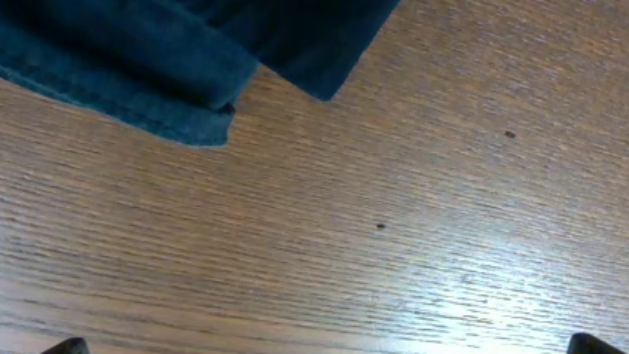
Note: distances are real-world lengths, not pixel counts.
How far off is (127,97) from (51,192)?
6.0 centimetres

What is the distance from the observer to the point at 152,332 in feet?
0.560

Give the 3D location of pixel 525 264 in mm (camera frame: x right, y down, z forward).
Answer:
(81, 33, 181)

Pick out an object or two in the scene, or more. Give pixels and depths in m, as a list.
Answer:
- dark navy garment (153, 26): 0.104 m

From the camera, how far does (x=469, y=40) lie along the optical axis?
14.7 centimetres

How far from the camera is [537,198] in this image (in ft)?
0.558

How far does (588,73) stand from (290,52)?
0.363ft

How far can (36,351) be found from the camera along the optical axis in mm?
167

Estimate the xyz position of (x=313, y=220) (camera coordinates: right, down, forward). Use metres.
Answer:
(0.000, 0.015, 0.162)

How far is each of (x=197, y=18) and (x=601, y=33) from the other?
5.00 inches

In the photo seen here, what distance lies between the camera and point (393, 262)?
17.3 cm

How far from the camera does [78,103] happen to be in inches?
4.30

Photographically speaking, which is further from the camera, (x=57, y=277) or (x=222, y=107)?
(x=57, y=277)

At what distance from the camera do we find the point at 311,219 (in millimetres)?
162

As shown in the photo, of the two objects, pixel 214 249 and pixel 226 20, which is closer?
pixel 226 20

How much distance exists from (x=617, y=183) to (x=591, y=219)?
0.016 meters

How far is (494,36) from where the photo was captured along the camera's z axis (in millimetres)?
147

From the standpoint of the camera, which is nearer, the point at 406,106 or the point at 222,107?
the point at 222,107
